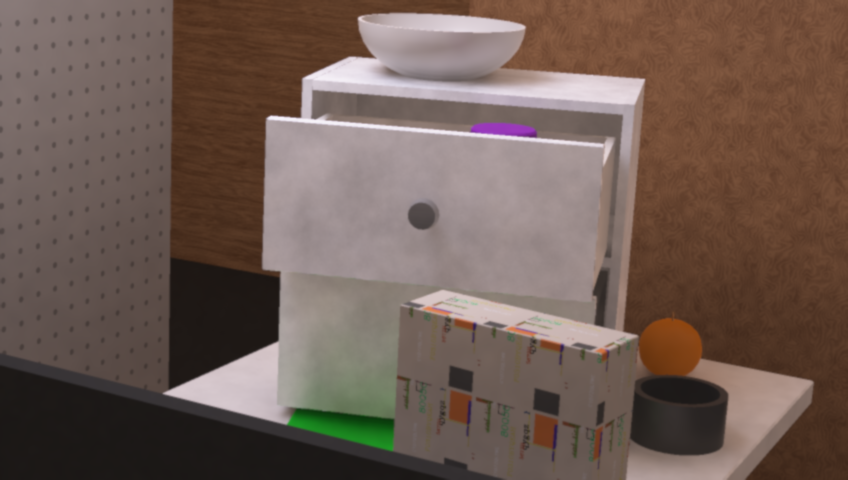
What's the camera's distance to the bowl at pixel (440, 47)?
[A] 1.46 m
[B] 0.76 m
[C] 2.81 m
A
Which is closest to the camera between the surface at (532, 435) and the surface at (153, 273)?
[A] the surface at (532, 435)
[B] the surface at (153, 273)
A
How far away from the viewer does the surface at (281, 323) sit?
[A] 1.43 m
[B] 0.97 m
A
